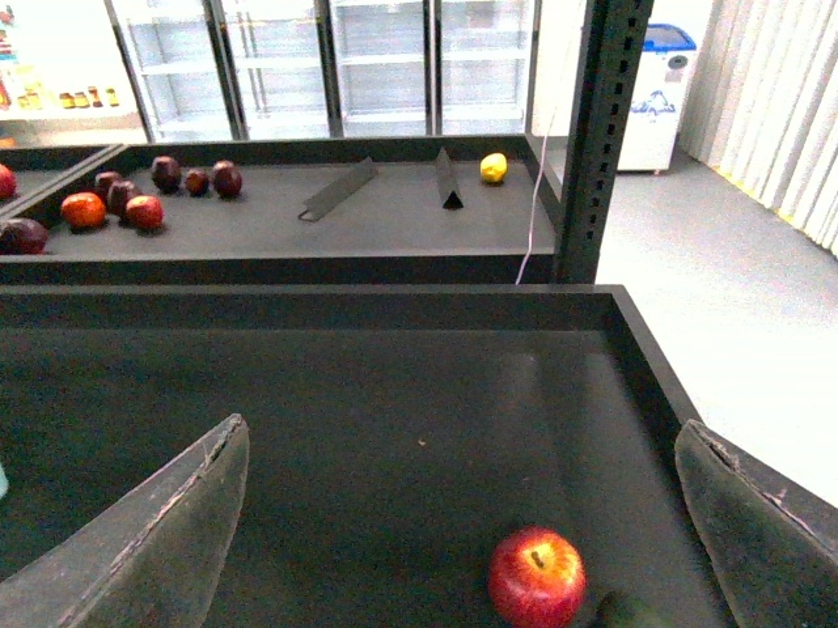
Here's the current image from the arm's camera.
### Should the end effector go left or right so it's aligned with the stem at column 537, row 559?
right

### Tell me whether the stem at column 537, row 559 is above or below the gripper axis in the wrist view, and how far. [mm]
down by 316

### Question for the scene: gripper goes 90mm ahead in its facing direction — is the stem at column 537, row 559 still beyond it? (yes/no)
yes

